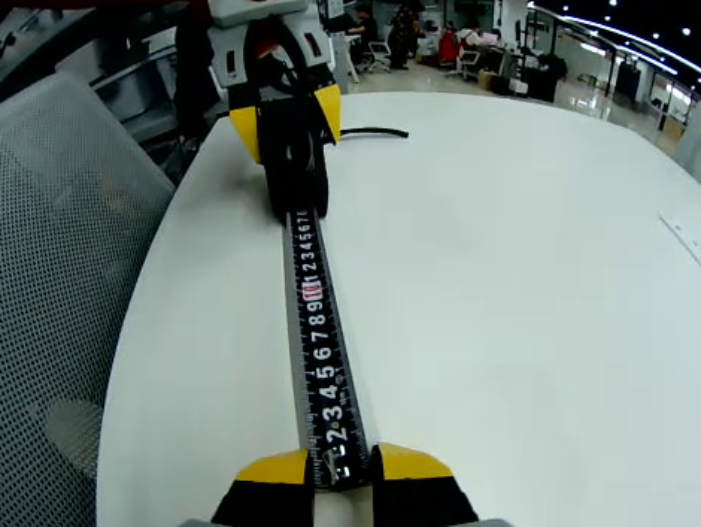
Farther one, point (424, 312) or point (237, 372)? Tell me briefly. Answer: Point (424, 312) is further.
Need the farther of point (384, 127) and point (170, 276) from the camera. Tell me briefly. Answer: I think point (384, 127).
Give me the depth of point (433, 250). Answer in cm. Tell me briefly. Answer: It's 21 cm away.
Tell me how far into the scene point (306, 256) sits, measured from the camera. Answer in cm. Tell me briefly. Answer: Depth: 19 cm.
How far off is point (237, 372) from point (424, 312) (cm)? Tell me briefly. Answer: 11 cm
